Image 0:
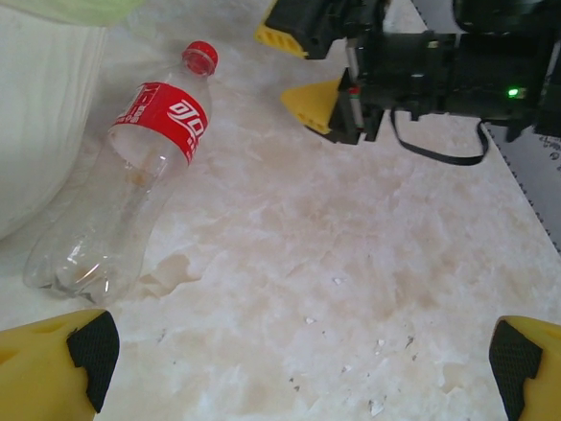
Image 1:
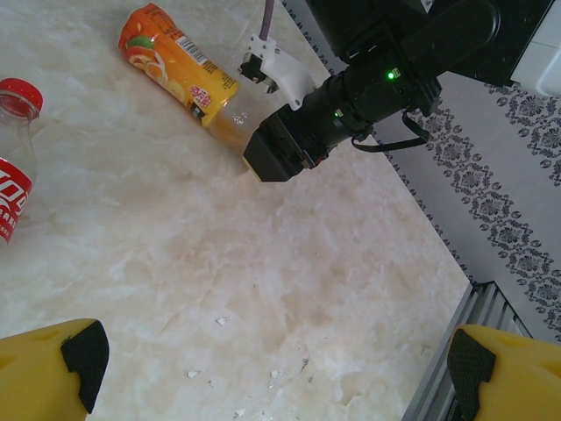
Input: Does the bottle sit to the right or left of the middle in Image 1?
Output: left
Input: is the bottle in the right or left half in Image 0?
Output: left
